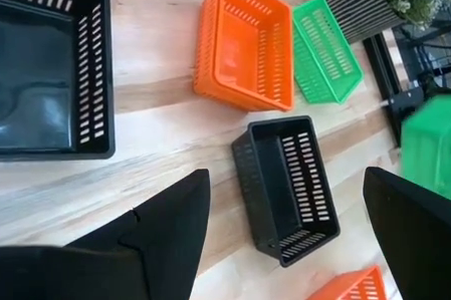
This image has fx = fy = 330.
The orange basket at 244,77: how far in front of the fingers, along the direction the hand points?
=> That'd be 336 millimetres.
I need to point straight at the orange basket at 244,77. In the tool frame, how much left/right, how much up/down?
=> The gripper should go 28 millimetres to the left and 32 millimetres down.
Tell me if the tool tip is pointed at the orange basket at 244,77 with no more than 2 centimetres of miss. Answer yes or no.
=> no
